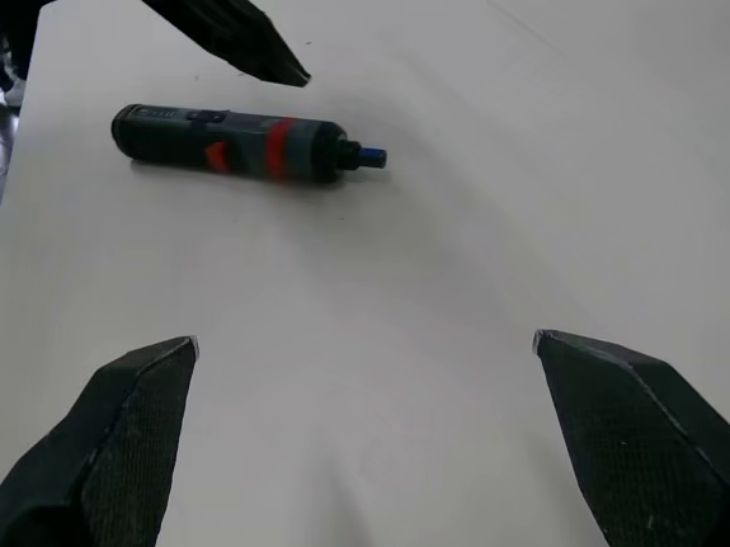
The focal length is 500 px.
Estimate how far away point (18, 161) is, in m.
0.349
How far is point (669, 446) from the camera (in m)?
0.063
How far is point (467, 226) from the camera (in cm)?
23.8
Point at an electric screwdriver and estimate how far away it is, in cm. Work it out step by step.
Location: (217, 140)
Edges: (245, 174), (252, 114)
Apparent size = √((252 − 245)² + (174 − 114)²) = 60 px
True size ≈ 3.3 cm
Depth = focal length × true size / apparent size = 500 × 3.3 / 60 = 27.5 cm
